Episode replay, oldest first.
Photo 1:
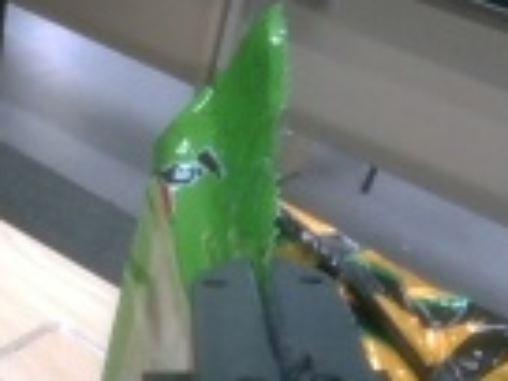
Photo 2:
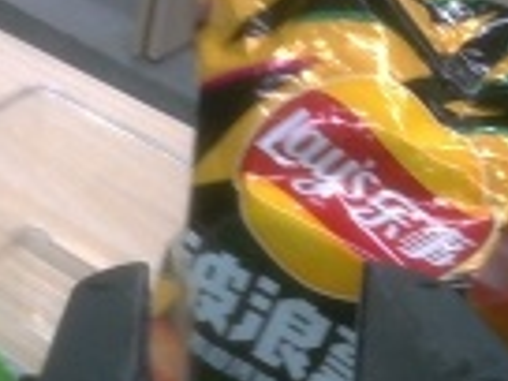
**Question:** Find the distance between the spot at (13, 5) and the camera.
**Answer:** 1.90 m

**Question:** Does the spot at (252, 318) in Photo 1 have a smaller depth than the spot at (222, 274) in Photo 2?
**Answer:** yes

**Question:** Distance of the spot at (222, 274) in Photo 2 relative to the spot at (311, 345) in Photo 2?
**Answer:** 0.03 m

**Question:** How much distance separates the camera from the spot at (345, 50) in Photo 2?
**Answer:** 0.20 m

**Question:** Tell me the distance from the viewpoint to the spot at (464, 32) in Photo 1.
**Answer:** 1.47 m

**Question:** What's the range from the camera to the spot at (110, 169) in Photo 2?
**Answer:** 0.43 m

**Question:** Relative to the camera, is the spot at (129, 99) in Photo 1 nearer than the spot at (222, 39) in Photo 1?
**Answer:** no

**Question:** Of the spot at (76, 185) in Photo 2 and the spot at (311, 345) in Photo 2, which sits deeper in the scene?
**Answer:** the spot at (76, 185) in Photo 2

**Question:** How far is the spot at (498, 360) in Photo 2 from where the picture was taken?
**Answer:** 0.08 m

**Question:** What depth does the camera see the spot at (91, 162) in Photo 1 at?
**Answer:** 2.05 m

